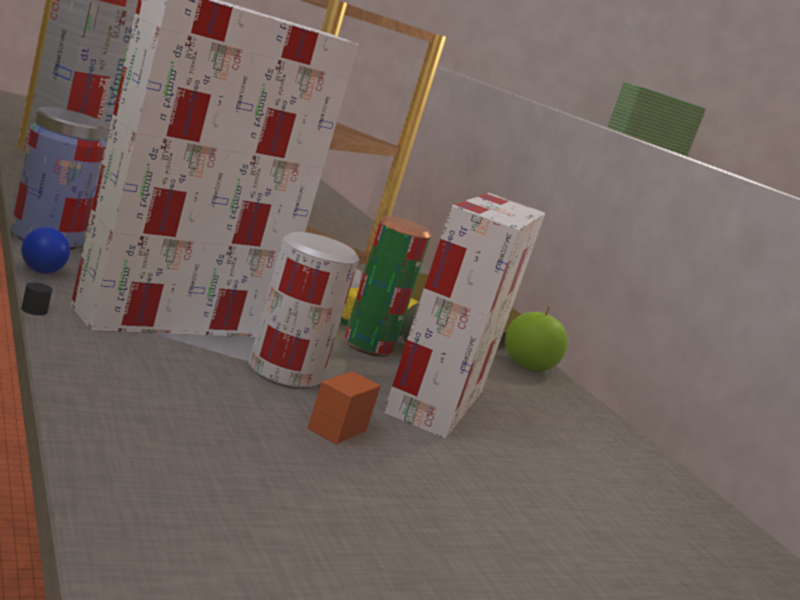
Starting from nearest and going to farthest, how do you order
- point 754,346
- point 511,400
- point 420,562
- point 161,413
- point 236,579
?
point 236,579 < point 420,562 < point 161,413 < point 511,400 < point 754,346

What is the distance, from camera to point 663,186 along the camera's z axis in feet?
4.168

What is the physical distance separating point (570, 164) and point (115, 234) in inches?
34.22

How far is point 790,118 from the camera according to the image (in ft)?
9.886

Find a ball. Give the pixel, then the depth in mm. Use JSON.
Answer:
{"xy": [45, 250], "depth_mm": 853}

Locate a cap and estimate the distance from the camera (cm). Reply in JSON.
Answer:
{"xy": [36, 299], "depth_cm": 77.4}

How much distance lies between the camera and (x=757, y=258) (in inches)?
43.86

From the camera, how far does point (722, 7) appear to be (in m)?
3.019

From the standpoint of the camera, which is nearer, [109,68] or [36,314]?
[36,314]

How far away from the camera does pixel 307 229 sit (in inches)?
51.94

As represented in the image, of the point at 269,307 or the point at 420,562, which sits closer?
the point at 420,562

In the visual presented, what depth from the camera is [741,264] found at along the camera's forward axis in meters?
1.134

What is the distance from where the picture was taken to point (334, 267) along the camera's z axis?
2.510 ft

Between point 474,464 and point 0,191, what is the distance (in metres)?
0.687

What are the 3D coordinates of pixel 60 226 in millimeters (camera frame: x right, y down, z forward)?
(-339, -73, 935)

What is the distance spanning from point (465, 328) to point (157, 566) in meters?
0.343

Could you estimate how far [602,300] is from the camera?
1.345 meters

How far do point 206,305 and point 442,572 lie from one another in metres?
0.359

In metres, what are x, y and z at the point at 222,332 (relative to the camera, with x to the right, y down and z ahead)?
(-0.163, 0.030, 0.860)
